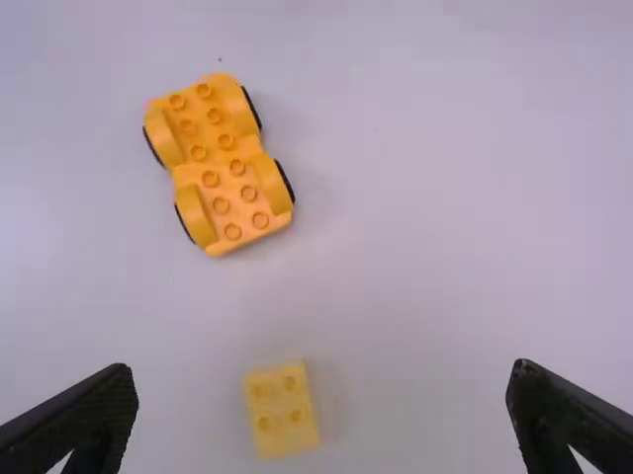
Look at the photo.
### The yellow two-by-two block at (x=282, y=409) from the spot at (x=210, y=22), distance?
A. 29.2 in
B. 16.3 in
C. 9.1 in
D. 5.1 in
C

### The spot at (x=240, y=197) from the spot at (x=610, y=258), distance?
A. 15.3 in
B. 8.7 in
B

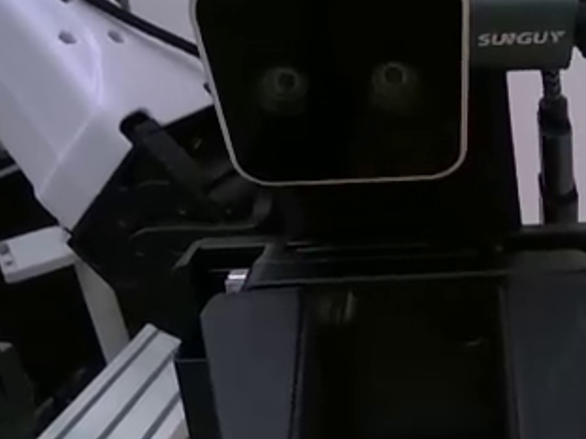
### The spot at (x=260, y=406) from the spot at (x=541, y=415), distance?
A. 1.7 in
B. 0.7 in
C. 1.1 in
A

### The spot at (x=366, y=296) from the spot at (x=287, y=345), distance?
0.8 in

